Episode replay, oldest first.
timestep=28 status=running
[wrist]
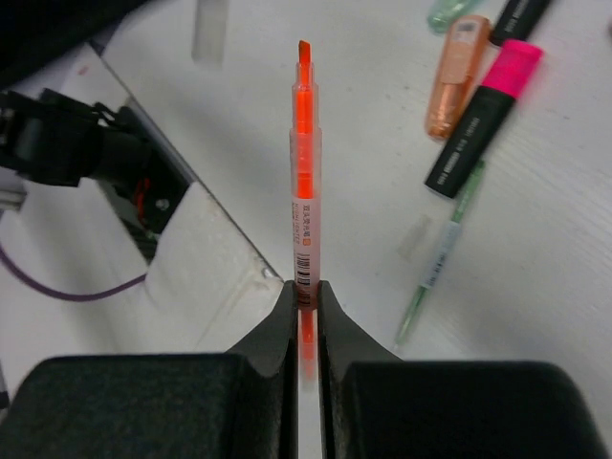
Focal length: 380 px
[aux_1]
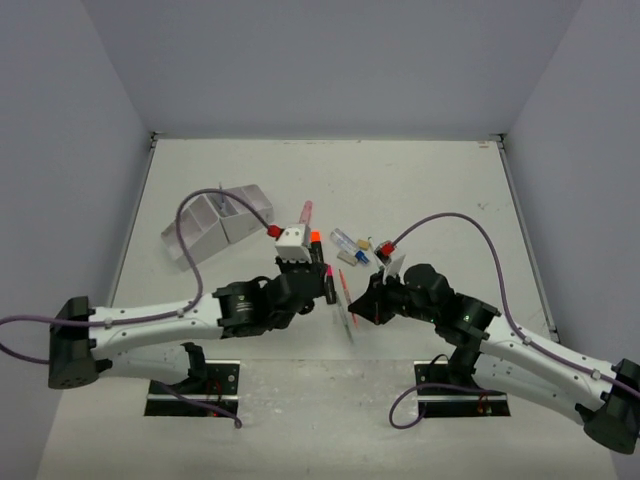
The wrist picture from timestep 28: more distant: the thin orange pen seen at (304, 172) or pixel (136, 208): Pixel (136, 208)
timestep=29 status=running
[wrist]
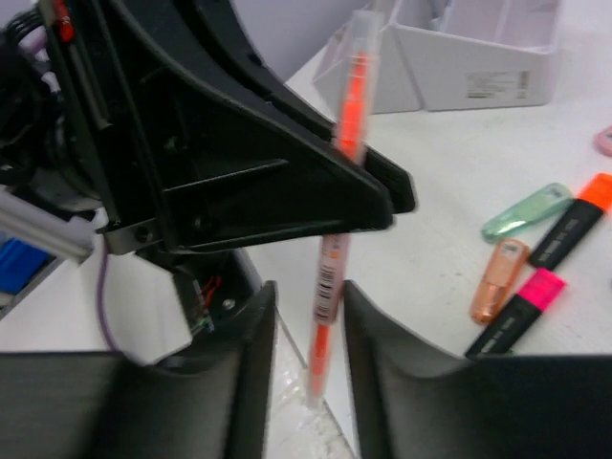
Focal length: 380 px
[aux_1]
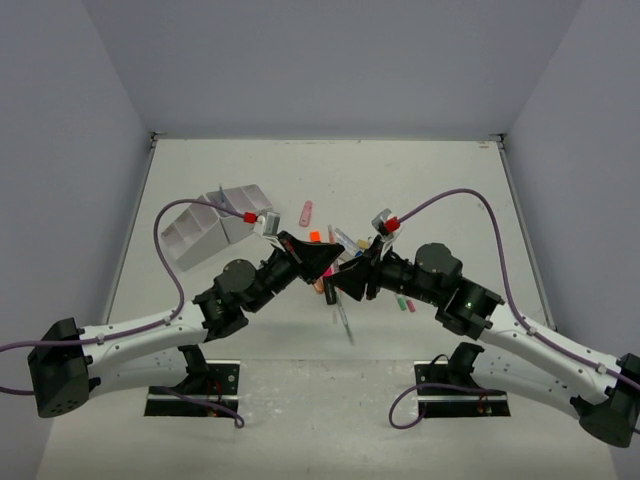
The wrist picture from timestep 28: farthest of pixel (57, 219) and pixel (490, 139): Pixel (57, 219)
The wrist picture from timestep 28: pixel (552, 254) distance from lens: 8.8 in
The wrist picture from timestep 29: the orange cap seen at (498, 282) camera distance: 13.5 in
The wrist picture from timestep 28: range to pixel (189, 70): 17.5 in
